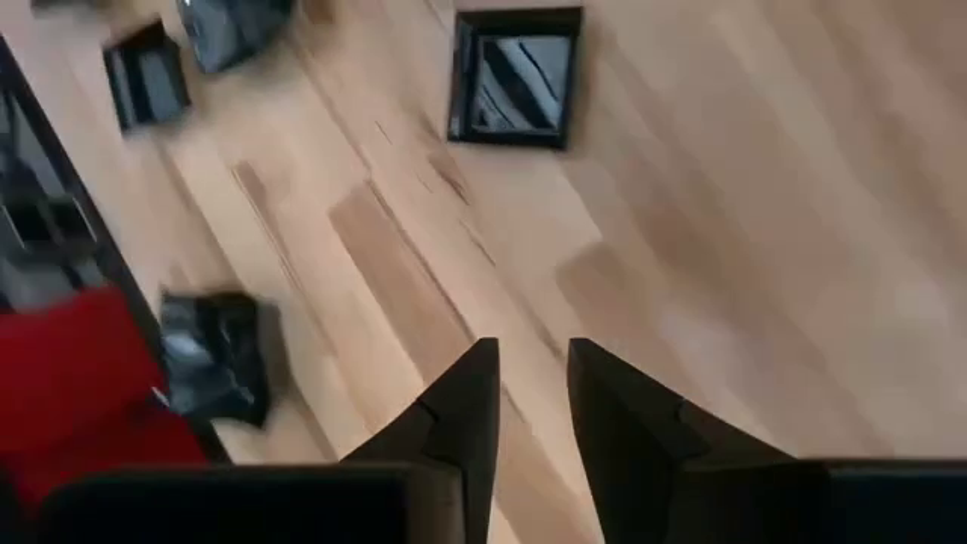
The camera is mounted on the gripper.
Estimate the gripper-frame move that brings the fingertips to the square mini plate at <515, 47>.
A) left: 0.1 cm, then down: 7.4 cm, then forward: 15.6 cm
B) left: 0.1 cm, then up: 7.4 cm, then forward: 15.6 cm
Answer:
B) left: 0.1 cm, then up: 7.4 cm, then forward: 15.6 cm
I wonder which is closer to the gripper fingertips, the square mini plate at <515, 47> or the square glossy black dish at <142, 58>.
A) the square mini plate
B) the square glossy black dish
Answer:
A) the square mini plate
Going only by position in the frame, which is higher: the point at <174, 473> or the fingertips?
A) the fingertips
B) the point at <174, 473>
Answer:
A) the fingertips
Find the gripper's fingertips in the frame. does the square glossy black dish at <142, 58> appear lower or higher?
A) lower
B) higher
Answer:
B) higher
